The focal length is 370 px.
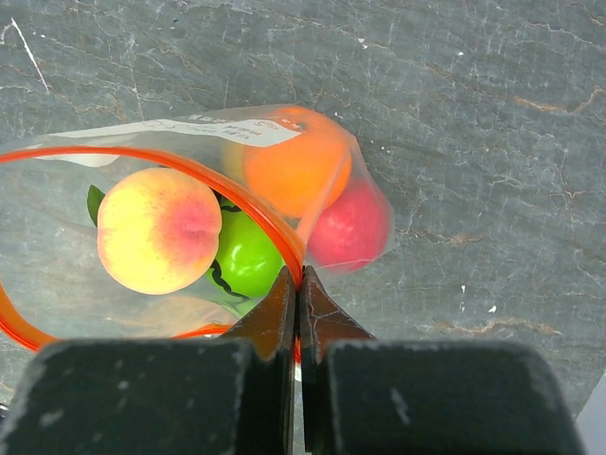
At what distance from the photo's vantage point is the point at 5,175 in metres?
0.338

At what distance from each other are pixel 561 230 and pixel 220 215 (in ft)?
1.338

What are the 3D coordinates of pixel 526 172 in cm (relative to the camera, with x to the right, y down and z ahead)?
(25.6, -6.5, 41.8)

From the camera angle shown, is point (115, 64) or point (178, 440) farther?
point (115, 64)

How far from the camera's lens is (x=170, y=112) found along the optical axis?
0.355m

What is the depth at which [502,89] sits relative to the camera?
1.323 feet

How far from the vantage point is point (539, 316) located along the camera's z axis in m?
0.440

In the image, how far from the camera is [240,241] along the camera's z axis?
254 millimetres

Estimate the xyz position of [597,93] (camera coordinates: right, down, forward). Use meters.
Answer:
(0.340, -0.156, 0.421)

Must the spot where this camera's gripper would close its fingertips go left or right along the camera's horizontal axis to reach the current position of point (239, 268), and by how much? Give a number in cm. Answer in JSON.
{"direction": "left", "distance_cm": 4.3}

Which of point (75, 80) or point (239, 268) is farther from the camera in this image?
point (75, 80)

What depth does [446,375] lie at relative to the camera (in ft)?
0.106

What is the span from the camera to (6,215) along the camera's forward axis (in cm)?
34.2

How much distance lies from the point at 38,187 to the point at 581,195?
0.585 meters

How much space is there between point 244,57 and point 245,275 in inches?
8.78

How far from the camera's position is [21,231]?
1.133 feet

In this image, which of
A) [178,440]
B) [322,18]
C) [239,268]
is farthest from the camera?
[322,18]

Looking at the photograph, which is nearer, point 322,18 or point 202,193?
point 202,193

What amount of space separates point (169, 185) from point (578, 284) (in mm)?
479

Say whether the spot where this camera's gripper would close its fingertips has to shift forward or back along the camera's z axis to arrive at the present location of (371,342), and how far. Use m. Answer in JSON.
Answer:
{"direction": "back", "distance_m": 0.115}

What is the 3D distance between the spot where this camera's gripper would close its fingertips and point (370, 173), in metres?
0.263

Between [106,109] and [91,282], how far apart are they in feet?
0.546

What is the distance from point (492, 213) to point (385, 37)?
0.225 meters

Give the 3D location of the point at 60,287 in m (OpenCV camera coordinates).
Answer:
(-0.236, 0.057, 0.355)

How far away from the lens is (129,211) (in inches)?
8.26

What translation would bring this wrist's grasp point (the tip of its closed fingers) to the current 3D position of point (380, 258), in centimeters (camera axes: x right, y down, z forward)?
(8.6, 1.5, 25.1)

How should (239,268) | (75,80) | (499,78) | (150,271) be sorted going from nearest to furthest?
(150,271) < (239,268) < (75,80) < (499,78)
